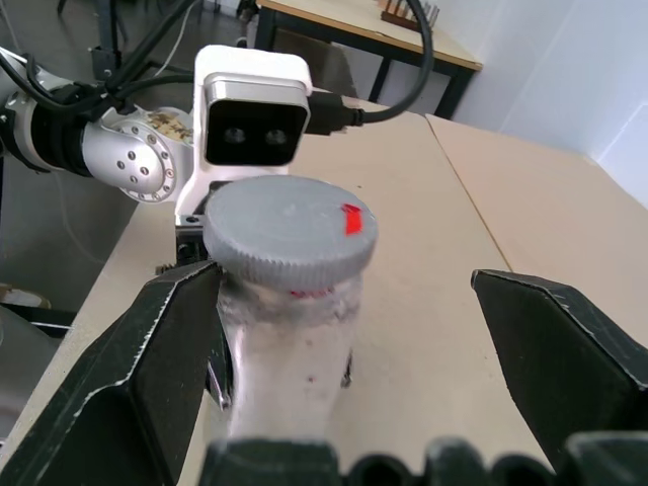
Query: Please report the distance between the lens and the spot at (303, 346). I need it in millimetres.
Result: 116
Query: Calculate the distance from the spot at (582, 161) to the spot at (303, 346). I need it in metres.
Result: 0.970
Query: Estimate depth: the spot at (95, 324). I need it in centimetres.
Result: 26.4
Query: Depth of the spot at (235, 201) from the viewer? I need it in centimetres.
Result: 11.6
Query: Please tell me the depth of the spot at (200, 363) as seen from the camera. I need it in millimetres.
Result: 82
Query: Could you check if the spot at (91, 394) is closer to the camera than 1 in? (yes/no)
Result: No
